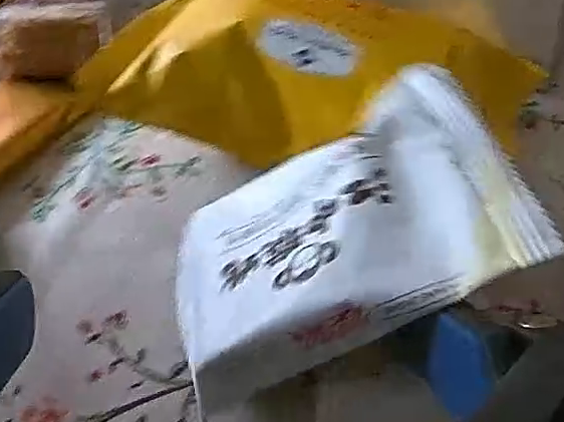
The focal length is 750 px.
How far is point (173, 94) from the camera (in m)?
0.191
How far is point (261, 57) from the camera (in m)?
0.184
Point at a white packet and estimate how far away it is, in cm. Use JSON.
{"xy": [378, 230], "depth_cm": 13.9}
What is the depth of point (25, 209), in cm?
21.2
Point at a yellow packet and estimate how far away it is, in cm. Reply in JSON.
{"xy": [261, 66], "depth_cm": 18.4}
